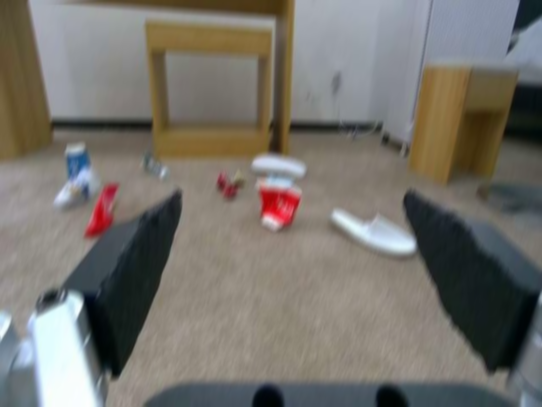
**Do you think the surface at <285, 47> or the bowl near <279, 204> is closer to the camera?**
The bowl near <279, 204>

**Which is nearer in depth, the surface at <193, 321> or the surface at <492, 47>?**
The surface at <193, 321>

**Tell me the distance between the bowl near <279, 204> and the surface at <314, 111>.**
1.39 metres

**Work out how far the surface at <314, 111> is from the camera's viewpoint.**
2.12 metres

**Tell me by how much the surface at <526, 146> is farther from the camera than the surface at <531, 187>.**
0.79 metres

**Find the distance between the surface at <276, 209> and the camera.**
0.88 metres

